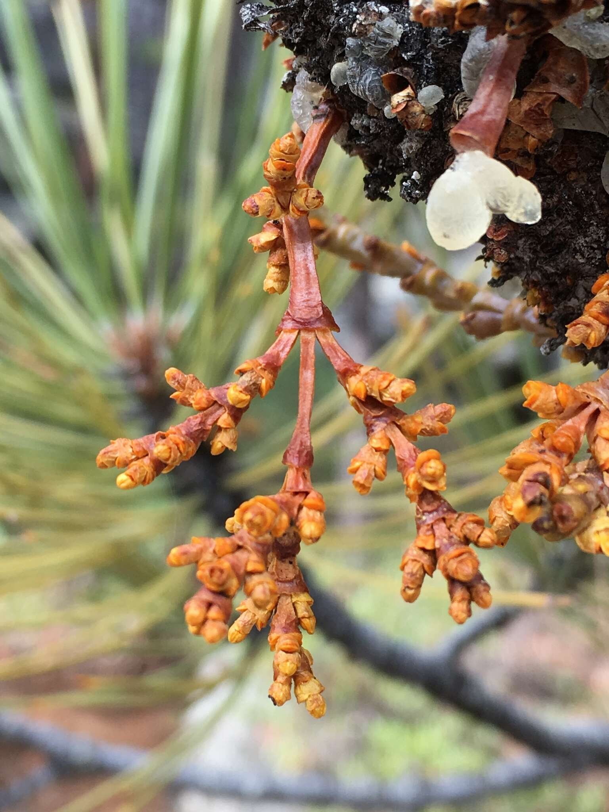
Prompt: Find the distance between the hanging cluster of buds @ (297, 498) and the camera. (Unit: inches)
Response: about 3.2 inches

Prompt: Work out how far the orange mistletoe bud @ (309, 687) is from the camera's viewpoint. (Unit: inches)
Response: about 3.2 inches

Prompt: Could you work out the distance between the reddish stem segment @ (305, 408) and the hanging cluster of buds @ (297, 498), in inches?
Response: about 0.4 inches

